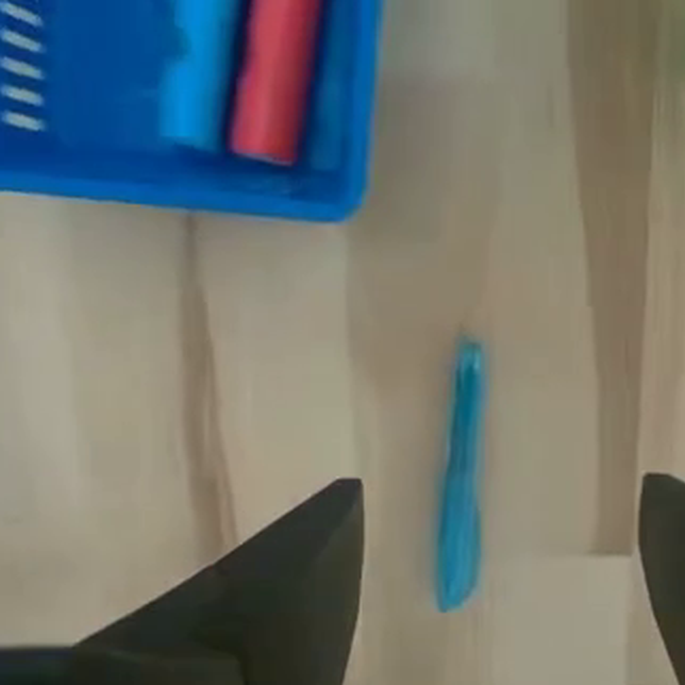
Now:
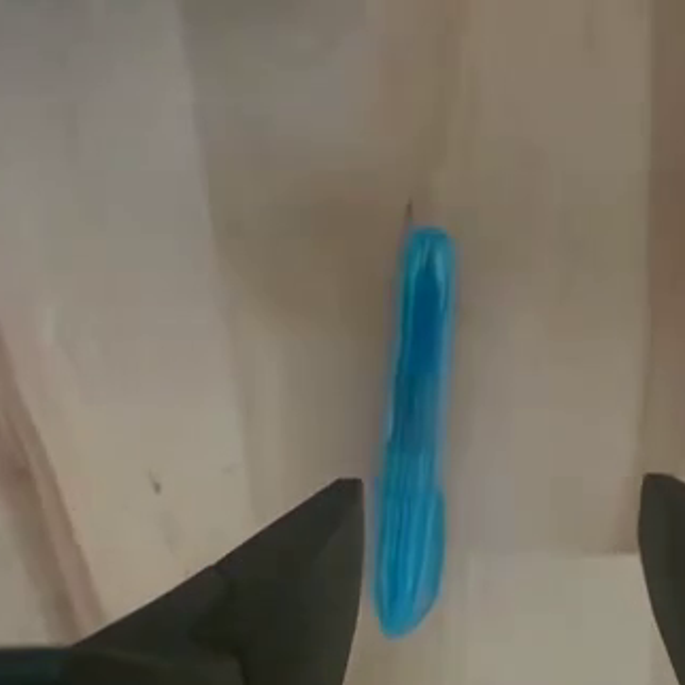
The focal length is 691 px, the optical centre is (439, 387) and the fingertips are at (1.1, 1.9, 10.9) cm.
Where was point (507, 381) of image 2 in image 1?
[519, 429]
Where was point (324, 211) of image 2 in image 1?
[413, 330]
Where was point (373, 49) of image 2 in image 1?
[445, 246]
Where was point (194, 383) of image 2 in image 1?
[329, 430]
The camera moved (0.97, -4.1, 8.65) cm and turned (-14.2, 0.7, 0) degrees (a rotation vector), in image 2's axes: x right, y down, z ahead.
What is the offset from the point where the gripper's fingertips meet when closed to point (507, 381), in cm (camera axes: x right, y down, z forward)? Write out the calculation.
Match in image 1: (519, 429)
Lens distortion: small
Without the rotation = (519, 429) rotated by (14.2, -0.7, 0) degrees = (512, 256)
Disparity in y = 256 - 381 = -125 px
Pixels from centre = 256 - 387 = -131 px
Depth = (focal length · move down - pixels from centre · move ahead) / disparity = (691 · (-4.1) - (-131) · 8.65) / (-125) = (-2833.1 - (-1133.15)) / (-125) = -1699.95 / (-125) = 13.6 cm
Right of the camera = (x - centre x) · depth / focal length = (507 - 439) · 13.6 / 691 = 1.3 cm
Down from the camera = (y - centre y) · depth / focal length = (381 - 387) · 13.6 / 691 = -0.1 cm
From the fingertips = (right, down, depth) - fingertips = (1.3, -0.1, 13.6) - (1.1, 1.9, 10.9) = (0.2, -2.0, 2.7) cm
Is that point where the fingertips would close? no
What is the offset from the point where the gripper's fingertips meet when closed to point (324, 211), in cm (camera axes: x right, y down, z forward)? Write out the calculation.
Match in image 1: (413, 330)
Lens distortion: small
Without the rotation = (413, 330) rotated by (14.2, -0.7, 0) degrees = (403, 150)
Disparity in x = 403 - 324 = 79 px
Pixels from centre = 403 - 439 = -36 px
Depth = (focal length · move right - pixels from centre · move ahead) / disparity = (691 · 0.97 - (-36) · 8.65) / 79 = (670.27 - (-311.4)) / 79 = 981.67 / 79 = 12.4 cm
Right of the camera = (x - centre x) · depth / focal length = (324 - 439) · 12.4 / 691 = -2.1 cm
Down from the camera = (y - centre y) · depth / focal length = (211 - 387) · 12.4 / 691 = -3.2 cm
From the fingertips = (right, down, depth) - fingertips = (-2.1, -3.2, 12.4) - (1.1, 1.9, 10.9) = (-3.2, -5.1, 1.5) cm
Is that point where the fingertips would close? no
